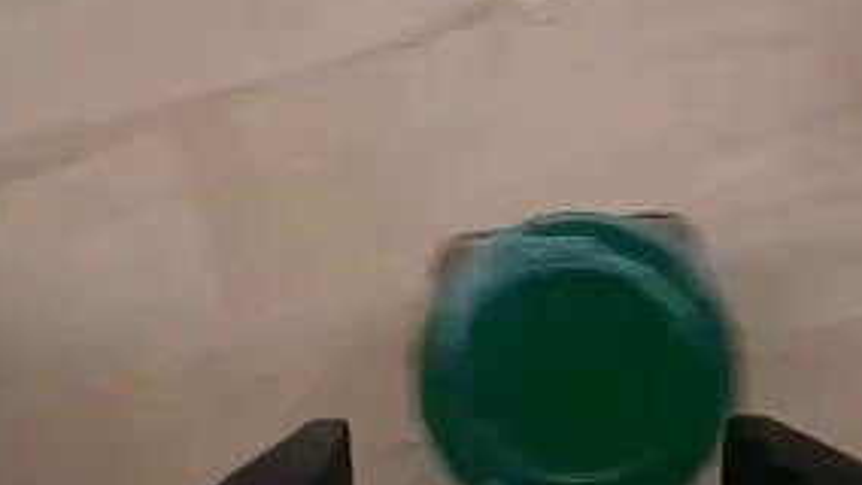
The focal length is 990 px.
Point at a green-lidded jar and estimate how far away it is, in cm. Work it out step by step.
Pixel: (578, 350)
Edges: (420, 374), (733, 374)
Size in pixels = 733 − 420 = 313 px
Actual size ≈ 4.3 cm
Distance = focal length × actual size ÷ size in pixels = 990 × 4.3 ÷ 313 = 13.6 cm
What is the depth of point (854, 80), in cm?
23.0
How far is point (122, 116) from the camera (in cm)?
25.3
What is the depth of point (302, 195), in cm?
24.9
